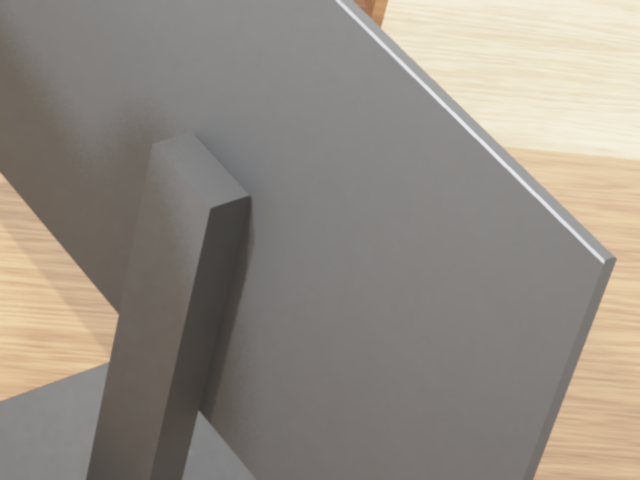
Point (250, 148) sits 1.2 m from the camera.
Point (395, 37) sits 3.3 m from the camera.
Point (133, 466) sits 1.4 m from the camera.
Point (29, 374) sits 1.5 m from the camera.
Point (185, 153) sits 1.3 m from the camera.
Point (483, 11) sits 3.4 m from the camera.
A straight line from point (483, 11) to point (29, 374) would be 2.0 m long.
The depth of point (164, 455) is 1.4 m.
